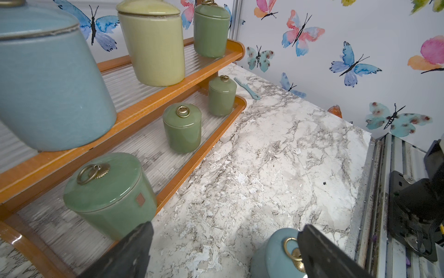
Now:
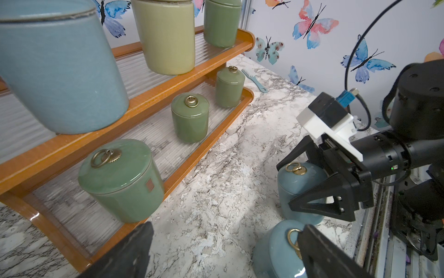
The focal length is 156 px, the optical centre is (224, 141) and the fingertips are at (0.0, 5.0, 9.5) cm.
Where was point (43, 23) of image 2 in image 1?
[20, 41]
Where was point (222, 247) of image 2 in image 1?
[219, 261]
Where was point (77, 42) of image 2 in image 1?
[58, 58]
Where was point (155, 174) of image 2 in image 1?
[147, 187]
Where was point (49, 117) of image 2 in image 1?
[29, 134]
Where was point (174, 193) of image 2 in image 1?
[167, 206]
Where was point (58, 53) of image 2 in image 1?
[38, 70]
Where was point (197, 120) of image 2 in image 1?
[190, 130]
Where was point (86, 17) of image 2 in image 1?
[68, 33]
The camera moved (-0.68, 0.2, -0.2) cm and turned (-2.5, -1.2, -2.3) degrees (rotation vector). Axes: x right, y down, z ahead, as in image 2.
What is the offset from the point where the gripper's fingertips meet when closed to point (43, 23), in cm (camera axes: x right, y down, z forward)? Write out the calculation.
Same point in image 1: (20, 41)
Lens distortion: small
With the camera's turn undone = (20, 41) rotated by (2.5, 1.2, 2.3) degrees = (27, 26)
Disparity in x = 27 − 43 = -16 px
Pixels from centre = 27 − 224 = -197 px
Depth = (focal length × move right − pixels from centre × move ahead) ÷ disparity = (156 × (-0.68) − (-197) × (-0.2)) ÷ (-16) = (-106.08 − 39.4) ÷ (-16) = -145.48 ÷ (-16) = 9.1 cm
Right of the camera ≈ -10.5 cm
Down from the camera ≈ -6.4 cm
Offset = (right, down, depth) − fingertips = (-10.5, -6.4, 9.1) − (0.0, 5.0, 9.5) = (-10.5, -11.4, -0.4) cm
Between the fingers? no
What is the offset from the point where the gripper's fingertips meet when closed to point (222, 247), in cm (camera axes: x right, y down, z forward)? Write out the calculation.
Same point in image 1: (219, 261)
Lens distortion: small
With the camera's turn undone = (219, 261) rotated by (2.5, 1.2, 2.3) degrees = (218, 250)
Disparity in x = 218 − 222 = -4 px, too small to triangulate
Depth ≈ 24.4 cm
Right of the camera ≈ -0.2 cm
Down from the camera ≈ 15.6 cm
Offset = (right, down, depth) − fingertips = (-0.2, 15.6, 24.4) − (0.0, 5.0, 9.5) = (-0.2, 10.6, 14.9) cm
Between the fingers? no
